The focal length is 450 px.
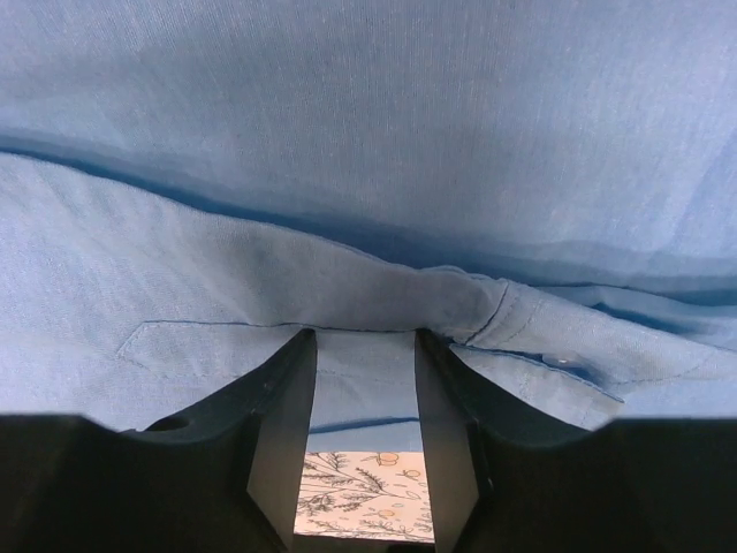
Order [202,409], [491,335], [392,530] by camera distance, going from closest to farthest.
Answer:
[202,409]
[491,335]
[392,530]

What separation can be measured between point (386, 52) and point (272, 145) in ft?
0.103

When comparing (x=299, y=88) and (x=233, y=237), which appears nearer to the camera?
(x=299, y=88)

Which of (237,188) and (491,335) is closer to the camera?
(237,188)

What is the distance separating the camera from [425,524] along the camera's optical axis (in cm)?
26.6

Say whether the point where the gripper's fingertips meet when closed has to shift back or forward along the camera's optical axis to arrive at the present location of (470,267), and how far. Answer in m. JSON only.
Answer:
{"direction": "back", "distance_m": 0.027}

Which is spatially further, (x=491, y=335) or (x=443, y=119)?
(x=491, y=335)

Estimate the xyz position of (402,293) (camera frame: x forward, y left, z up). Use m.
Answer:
(0.125, -0.009, -0.003)

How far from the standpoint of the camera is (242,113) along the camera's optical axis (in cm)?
9.5

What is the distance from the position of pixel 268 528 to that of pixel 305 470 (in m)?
0.155

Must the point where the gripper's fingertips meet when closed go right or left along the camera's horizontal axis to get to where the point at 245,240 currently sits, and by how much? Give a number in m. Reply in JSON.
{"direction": "left", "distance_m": 0.030}

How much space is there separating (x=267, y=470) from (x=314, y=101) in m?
0.072

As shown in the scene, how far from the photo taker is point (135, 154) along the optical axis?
0.334ft

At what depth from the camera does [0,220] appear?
0.115 m

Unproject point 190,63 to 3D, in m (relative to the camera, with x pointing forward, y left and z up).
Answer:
(0.088, 0.035, 0.043)

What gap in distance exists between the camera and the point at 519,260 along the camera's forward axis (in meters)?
0.121

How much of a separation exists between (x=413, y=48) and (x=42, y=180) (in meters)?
0.090

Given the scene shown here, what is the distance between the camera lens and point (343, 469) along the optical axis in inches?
8.74

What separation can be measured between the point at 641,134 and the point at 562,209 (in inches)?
0.89

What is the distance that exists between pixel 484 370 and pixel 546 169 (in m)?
0.069

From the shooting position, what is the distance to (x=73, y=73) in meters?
0.090

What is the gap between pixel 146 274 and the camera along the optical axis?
0.125m

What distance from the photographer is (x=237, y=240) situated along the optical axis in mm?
114

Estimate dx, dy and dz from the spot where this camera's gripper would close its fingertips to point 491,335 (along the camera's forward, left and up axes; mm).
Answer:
(-16, -37, 3)

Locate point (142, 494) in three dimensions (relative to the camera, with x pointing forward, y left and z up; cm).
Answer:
(4.3, 2.2, -2.1)

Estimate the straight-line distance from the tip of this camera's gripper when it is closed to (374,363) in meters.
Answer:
0.009

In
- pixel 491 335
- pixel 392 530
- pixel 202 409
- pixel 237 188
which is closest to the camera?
pixel 202 409
